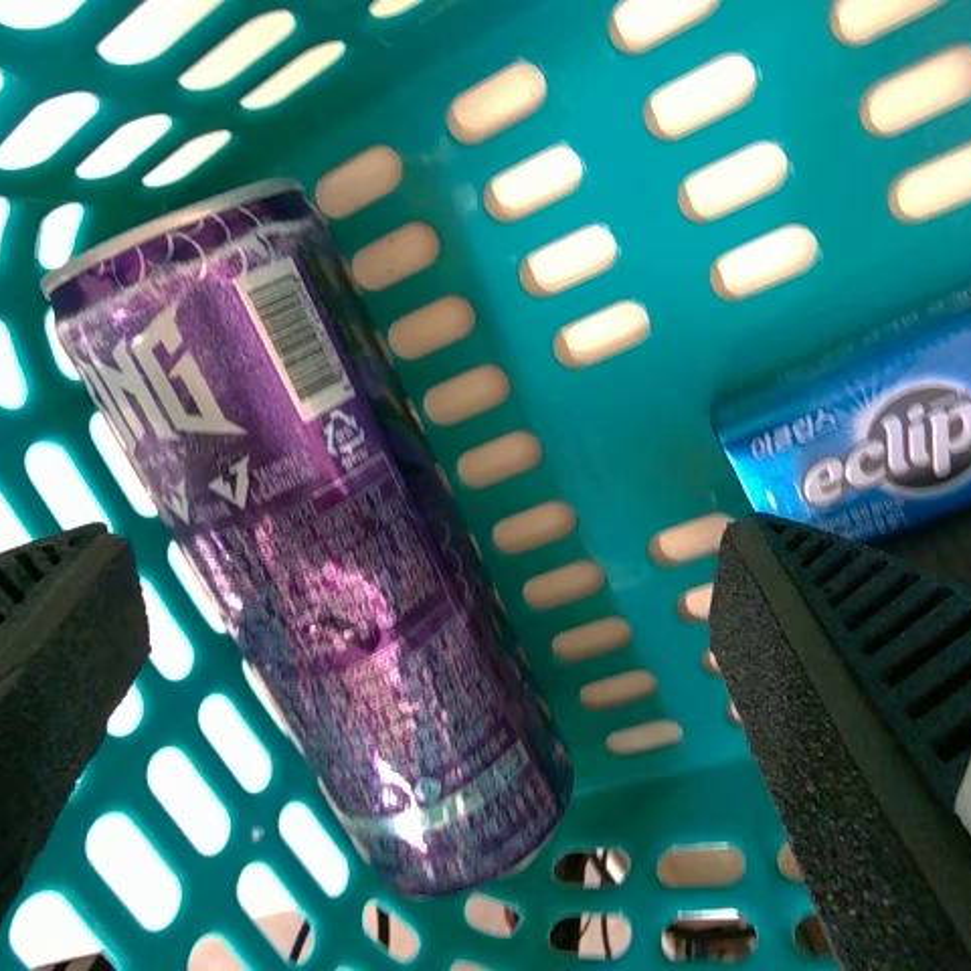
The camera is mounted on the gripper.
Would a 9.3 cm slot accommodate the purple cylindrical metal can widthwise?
yes

